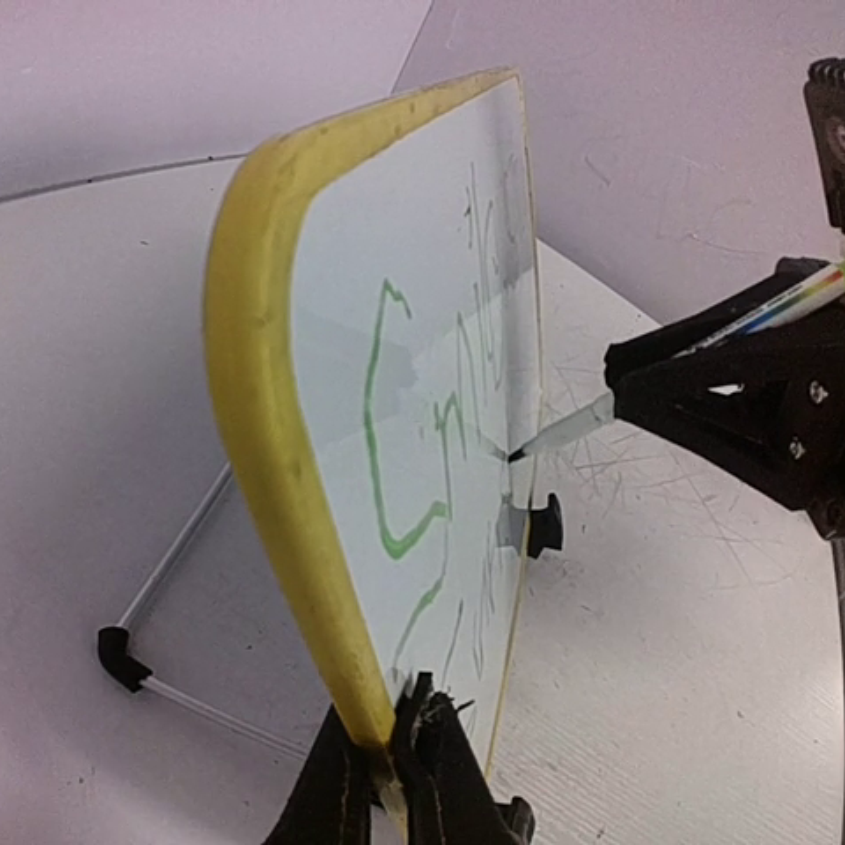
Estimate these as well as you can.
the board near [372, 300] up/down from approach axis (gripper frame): 6.7 cm up
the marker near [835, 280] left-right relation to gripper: right
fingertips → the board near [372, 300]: 6.9 cm
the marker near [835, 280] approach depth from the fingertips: 9.1 cm
